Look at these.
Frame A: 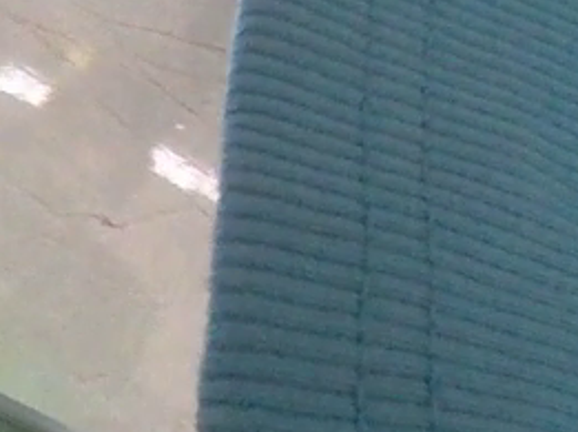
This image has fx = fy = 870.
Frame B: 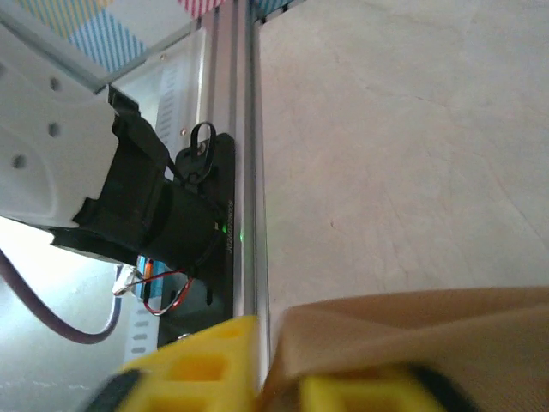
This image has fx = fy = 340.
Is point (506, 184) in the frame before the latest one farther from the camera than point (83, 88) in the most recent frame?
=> No
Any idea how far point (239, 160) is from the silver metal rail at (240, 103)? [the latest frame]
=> 2.7 inches
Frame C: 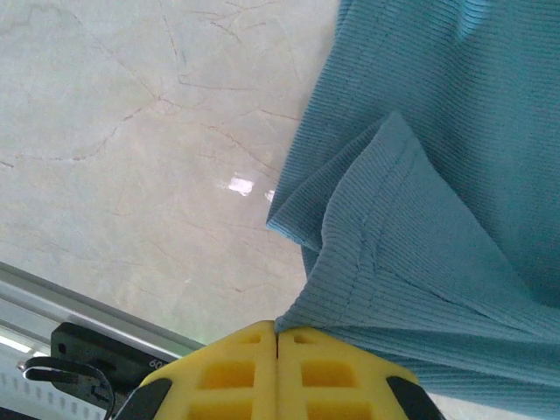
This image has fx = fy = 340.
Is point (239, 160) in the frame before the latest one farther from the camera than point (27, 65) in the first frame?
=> Yes
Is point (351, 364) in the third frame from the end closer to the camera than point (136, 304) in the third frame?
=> Yes
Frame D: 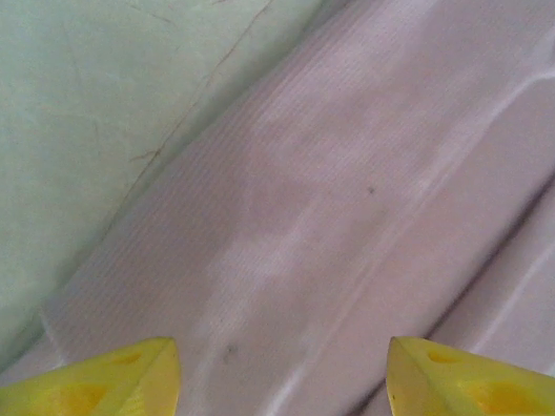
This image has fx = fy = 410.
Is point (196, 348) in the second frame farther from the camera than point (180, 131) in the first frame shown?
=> No
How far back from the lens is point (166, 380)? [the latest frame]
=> 3.3 inches
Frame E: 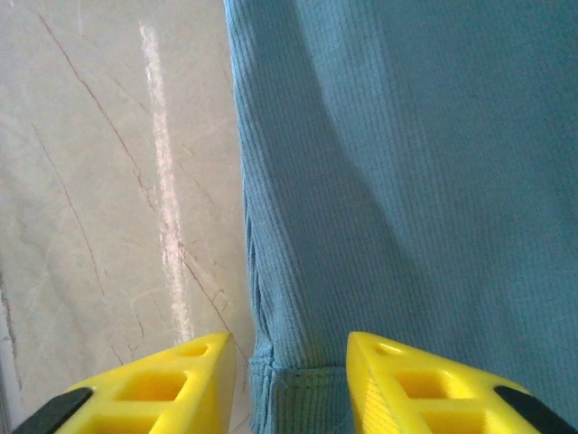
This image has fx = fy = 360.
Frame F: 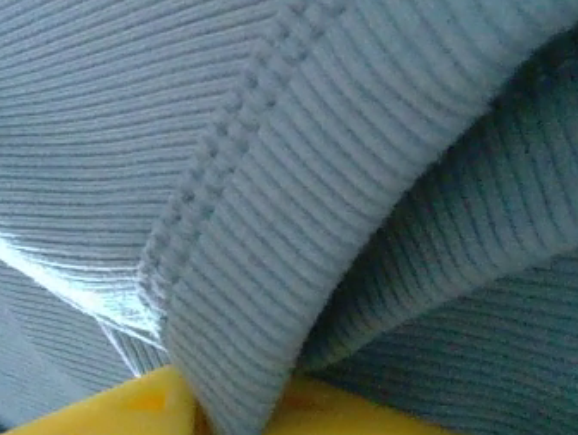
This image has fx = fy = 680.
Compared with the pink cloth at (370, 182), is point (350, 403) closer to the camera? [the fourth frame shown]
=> No
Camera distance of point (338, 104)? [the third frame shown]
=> 5.7 inches
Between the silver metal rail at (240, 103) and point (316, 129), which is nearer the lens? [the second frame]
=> Point (316, 129)
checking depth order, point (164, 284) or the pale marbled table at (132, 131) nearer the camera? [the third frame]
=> The pale marbled table at (132, 131)
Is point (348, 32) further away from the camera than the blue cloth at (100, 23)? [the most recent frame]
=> No
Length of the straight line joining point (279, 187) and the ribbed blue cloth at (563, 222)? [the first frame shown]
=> 1.2 inches
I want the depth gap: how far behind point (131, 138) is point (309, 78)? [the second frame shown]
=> 4.9 inches
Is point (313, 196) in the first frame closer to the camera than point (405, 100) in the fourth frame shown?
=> Yes
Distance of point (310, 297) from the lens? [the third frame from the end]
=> 5.9 inches
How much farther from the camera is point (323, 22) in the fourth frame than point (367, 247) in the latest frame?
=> 1.5 inches
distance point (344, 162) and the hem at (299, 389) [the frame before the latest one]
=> 2.6 inches
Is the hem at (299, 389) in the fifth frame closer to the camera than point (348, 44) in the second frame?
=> Yes
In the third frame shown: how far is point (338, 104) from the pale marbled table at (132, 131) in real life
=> 4.0 inches
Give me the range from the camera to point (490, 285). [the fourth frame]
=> 7.1 inches
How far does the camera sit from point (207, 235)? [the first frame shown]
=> 7.3 inches
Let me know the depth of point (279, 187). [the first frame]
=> 2.6 inches
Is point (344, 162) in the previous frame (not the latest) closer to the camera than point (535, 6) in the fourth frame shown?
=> Yes
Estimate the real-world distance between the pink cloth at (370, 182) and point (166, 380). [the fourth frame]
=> 3.6 inches
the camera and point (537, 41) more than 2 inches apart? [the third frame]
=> Yes
